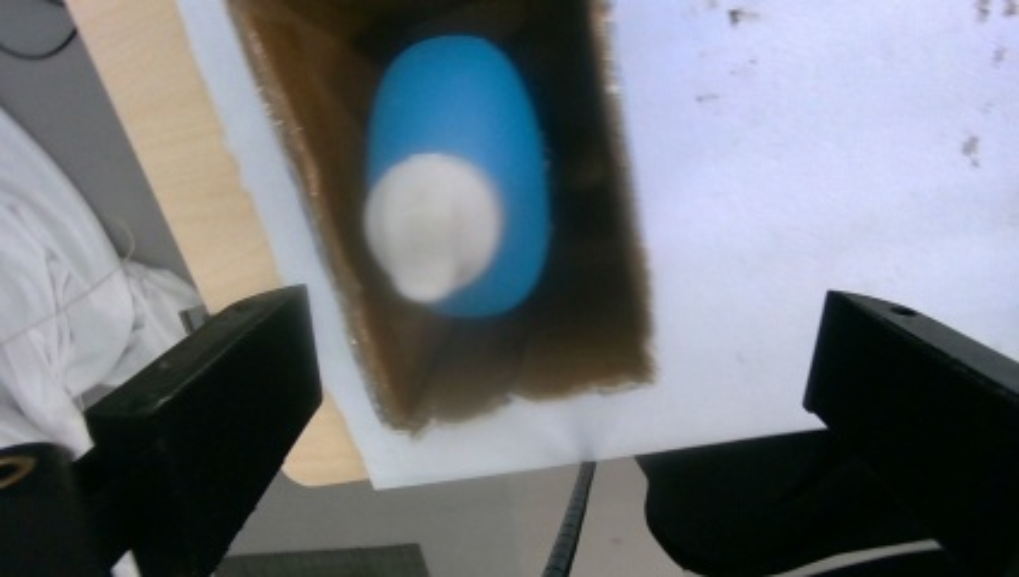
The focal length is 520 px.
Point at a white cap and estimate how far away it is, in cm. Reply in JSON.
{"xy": [433, 210], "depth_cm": 12.0}
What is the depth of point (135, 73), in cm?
33.1
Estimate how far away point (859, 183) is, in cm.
28.8
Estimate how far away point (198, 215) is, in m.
0.361
